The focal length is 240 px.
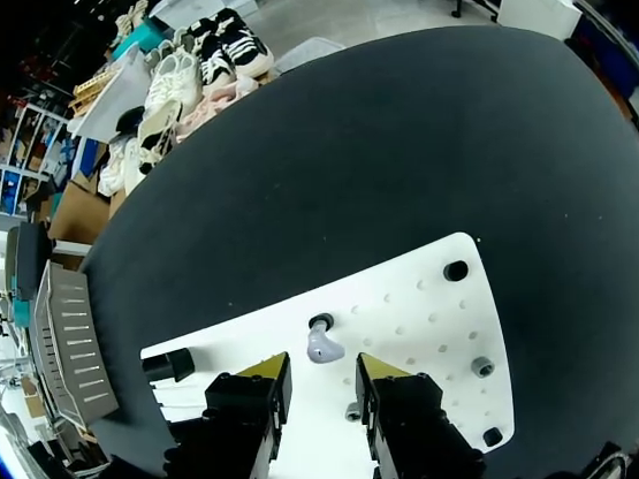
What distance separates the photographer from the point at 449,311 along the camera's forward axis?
4.64 inches

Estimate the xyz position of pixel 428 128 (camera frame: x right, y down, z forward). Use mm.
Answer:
(75, -80, 145)

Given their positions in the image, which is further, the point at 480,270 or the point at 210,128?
the point at 210,128

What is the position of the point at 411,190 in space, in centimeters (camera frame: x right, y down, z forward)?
(5.7, -3.2, 14.2)

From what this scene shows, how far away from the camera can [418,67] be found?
0.510 feet

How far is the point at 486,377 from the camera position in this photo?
0.339ft

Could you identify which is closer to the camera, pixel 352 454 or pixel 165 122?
pixel 352 454

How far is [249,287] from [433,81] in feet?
0.703

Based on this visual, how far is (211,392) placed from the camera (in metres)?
0.070

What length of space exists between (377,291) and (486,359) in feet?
0.257

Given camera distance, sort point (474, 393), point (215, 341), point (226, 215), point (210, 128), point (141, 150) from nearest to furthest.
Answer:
point (474, 393), point (215, 341), point (226, 215), point (210, 128), point (141, 150)

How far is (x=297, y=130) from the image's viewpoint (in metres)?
0.171

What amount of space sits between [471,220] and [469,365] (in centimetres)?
8.8

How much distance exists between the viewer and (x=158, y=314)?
0.184 metres

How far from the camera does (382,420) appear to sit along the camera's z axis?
59mm

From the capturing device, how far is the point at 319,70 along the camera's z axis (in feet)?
0.586

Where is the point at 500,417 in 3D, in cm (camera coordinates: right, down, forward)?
(12.0, 11.3, 9.3)

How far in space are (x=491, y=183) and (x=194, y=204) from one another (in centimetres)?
22.8

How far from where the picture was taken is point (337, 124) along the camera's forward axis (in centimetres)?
16.3

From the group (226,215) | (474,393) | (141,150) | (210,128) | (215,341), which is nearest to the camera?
(474,393)

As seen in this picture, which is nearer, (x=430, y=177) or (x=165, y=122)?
(x=430, y=177)

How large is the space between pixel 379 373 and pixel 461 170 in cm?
13.1

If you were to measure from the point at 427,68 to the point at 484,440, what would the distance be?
285mm
